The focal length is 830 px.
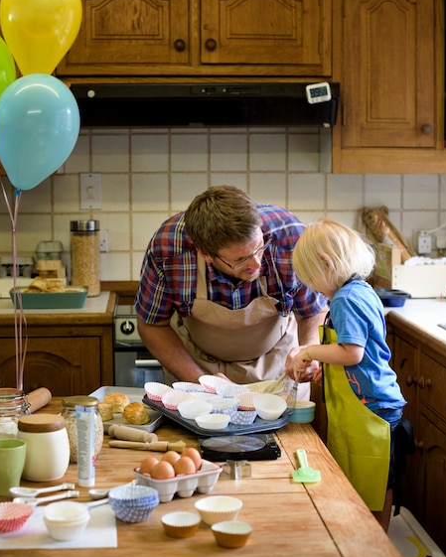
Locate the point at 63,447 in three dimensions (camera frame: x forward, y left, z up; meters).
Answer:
(1.51, 0.29, -0.31)

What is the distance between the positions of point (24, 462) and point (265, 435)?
51 centimetres

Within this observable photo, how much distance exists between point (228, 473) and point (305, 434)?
1.02ft

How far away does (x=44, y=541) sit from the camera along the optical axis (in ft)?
4.10

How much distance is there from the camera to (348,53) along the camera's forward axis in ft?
11.0

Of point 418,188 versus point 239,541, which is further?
point 418,188

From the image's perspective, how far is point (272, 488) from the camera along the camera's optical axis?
1472mm

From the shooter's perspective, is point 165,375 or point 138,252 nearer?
point 165,375

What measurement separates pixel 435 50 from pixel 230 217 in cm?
183

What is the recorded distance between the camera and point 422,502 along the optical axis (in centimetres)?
292

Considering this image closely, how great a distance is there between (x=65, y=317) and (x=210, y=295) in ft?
2.98

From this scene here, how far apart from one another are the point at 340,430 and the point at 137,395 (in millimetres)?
505

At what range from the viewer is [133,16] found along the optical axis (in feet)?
10.8

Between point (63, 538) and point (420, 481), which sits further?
point (420, 481)

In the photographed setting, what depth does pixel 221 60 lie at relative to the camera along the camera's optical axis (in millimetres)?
3318

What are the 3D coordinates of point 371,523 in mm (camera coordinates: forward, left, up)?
(1318, -234, -388)

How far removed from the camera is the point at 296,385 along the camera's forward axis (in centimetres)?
198

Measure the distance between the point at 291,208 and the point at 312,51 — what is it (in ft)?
2.42

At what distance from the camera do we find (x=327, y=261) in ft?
6.66

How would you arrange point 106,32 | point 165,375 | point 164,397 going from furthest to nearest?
point 106,32, point 165,375, point 164,397

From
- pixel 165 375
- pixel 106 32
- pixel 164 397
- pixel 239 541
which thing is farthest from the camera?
pixel 106 32

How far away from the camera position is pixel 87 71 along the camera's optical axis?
3.30 meters

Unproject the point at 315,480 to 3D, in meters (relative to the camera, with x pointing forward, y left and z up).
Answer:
(1.51, -0.17, -0.36)
